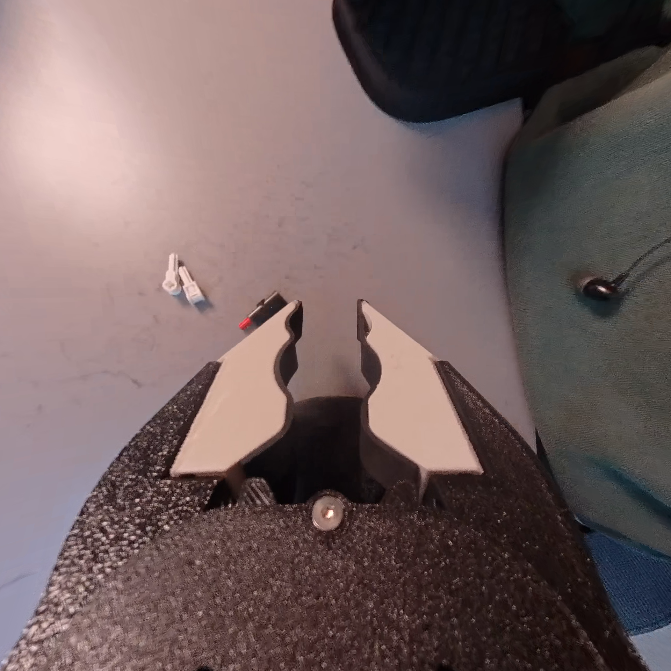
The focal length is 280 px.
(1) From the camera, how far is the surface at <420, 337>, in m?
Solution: About 0.195 metres.
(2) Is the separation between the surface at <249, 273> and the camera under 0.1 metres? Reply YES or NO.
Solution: NO.
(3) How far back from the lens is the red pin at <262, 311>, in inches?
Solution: About 6.8 inches.
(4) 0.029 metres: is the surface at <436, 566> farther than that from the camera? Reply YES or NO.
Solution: YES.
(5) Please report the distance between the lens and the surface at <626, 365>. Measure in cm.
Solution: About 14.7 centimetres.
